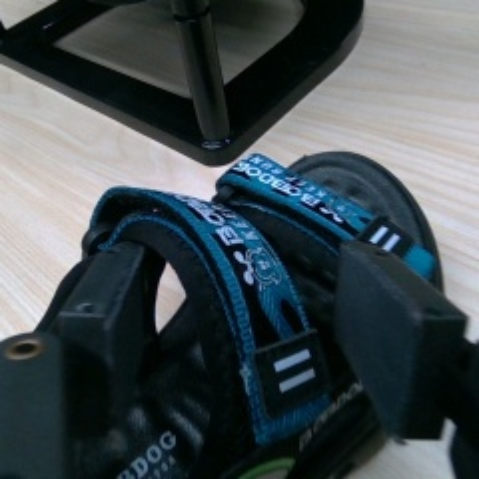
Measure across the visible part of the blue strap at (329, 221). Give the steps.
Physical size ≈ 6.3 cm
Opposite edges: (227, 171), (432, 273)
Size in pixels = sqrt((432 - 227)^2 + (273 - 171)^2) = 229 px
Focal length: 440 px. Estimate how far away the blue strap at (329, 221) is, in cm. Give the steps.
Distance from the camera = focal length * physical size / size in pixels = 440 * 6.3 / 229 = 12.1 cm
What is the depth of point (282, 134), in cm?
23.4
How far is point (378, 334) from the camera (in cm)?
7.6
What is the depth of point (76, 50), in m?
0.340
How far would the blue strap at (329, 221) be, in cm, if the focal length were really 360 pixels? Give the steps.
Distance from the camera = focal length * physical size / size in pixels = 360 * 6.3 / 229 = 9.9 cm
